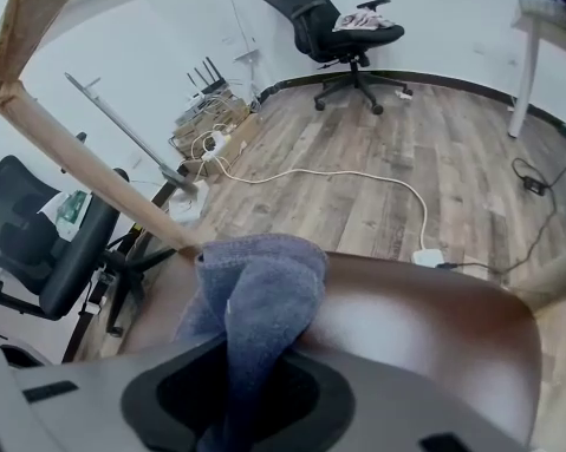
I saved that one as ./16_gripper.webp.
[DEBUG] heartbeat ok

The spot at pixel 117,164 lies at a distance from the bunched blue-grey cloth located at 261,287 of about 1291 mm.
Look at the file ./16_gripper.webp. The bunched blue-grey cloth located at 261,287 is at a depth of 86 mm.
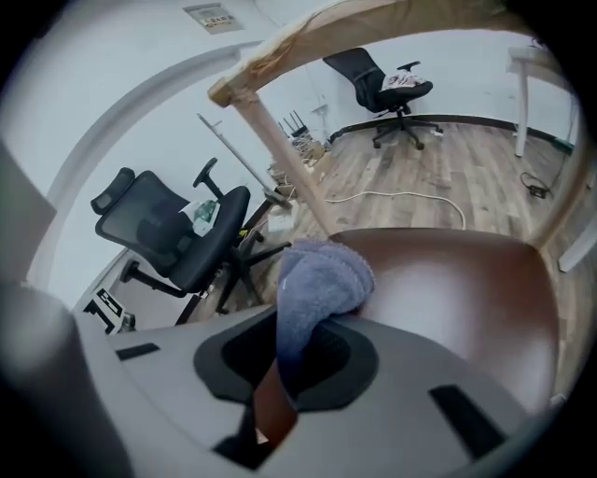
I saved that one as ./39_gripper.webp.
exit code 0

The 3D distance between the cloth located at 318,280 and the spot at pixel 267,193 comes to 996 mm.
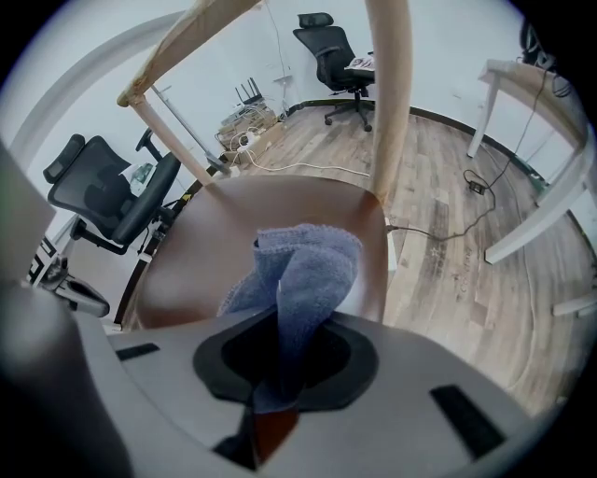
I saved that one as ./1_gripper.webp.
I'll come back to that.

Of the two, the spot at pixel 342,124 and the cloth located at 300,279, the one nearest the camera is the cloth located at 300,279.
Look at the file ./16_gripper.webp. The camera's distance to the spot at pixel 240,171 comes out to 1008 mm.
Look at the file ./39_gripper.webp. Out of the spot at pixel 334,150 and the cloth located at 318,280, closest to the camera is the cloth located at 318,280.
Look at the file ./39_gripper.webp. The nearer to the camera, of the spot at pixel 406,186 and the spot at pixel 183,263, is the spot at pixel 183,263.
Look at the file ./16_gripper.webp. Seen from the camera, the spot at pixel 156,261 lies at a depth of 635 mm.
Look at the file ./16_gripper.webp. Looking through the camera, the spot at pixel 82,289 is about 261 mm away.
